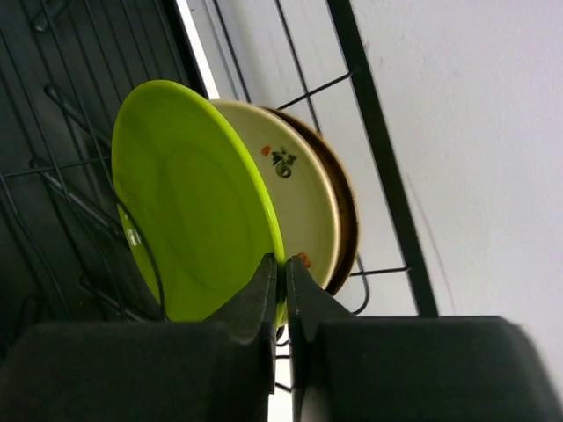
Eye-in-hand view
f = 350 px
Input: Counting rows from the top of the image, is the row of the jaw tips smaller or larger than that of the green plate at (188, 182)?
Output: The row number is larger for the jaw tips.
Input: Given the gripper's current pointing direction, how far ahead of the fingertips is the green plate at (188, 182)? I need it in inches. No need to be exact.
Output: Approx. 2 inches.
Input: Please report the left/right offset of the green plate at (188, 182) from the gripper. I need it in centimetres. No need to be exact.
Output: My estimate is 5 centimetres left.
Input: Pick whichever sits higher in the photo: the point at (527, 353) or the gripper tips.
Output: In the photo, the gripper tips appear higher than the point at (527, 353).
